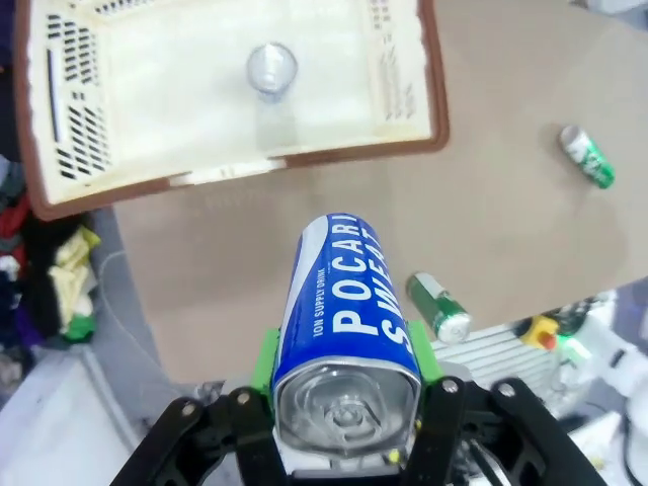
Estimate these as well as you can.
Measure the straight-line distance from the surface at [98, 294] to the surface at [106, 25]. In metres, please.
About 1.342 metres apart.
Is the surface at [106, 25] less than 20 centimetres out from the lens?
nope
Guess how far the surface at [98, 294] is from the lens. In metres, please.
Estimated at 1.409 metres.
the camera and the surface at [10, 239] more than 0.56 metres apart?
yep
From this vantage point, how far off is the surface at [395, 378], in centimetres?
Roughly 10.2 centimetres from the viewpoint.
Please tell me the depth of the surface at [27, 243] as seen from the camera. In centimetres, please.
Its depth is about 107.5 centimetres.
